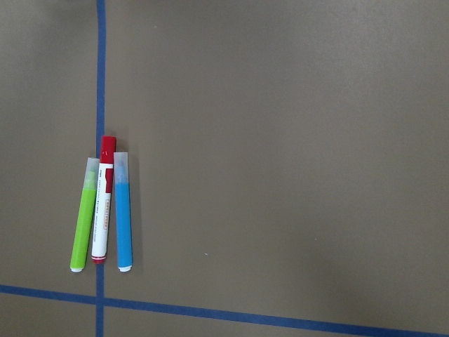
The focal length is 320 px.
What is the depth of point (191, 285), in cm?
35.5
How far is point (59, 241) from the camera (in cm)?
38.8
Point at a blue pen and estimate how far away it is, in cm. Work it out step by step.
Position in the image: (121, 157)
Edge pixels: (120, 152), (125, 271)
Size in pixels = √((125 − 120)² + (271 − 152)²) = 119 px
True size ≈ 13.1 cm
Depth = focal length × true size ÷ size in pixels = 320 × 13.1 ÷ 119 = 35.2 cm
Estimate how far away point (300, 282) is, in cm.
33.2
